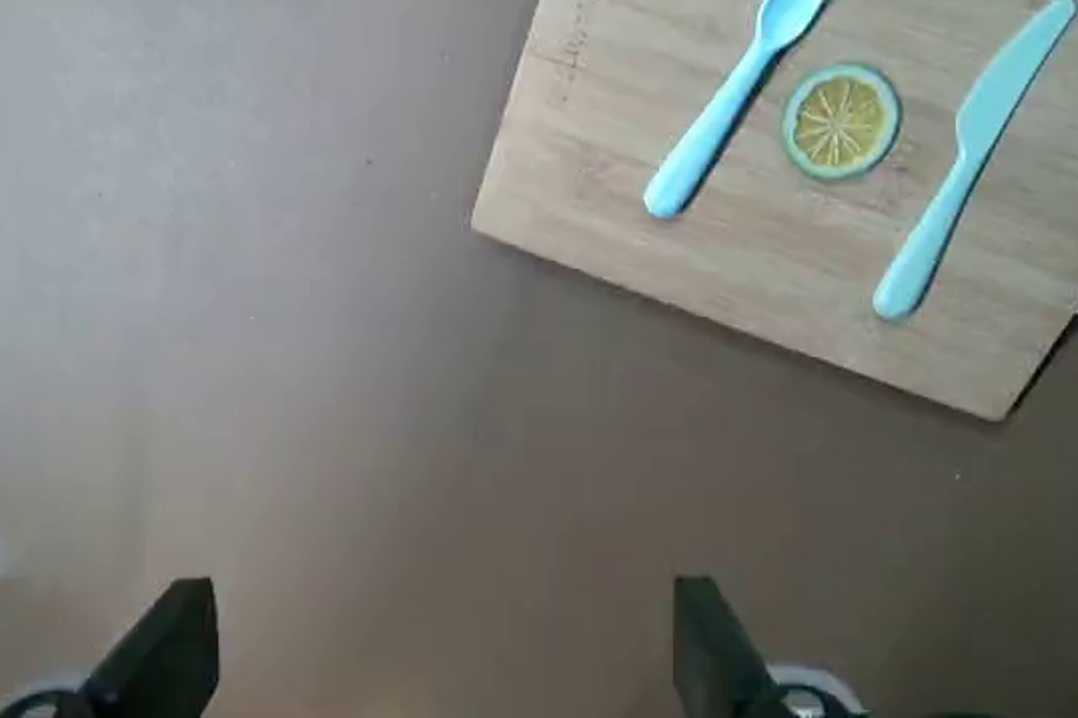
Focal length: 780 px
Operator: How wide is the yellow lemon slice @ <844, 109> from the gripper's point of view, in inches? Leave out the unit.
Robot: 2.3
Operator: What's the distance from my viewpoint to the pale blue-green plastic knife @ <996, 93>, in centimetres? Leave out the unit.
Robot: 39.5
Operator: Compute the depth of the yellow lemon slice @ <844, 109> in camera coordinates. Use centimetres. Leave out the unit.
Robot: 41.0
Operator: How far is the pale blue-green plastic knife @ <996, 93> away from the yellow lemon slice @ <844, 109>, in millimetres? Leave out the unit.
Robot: 74
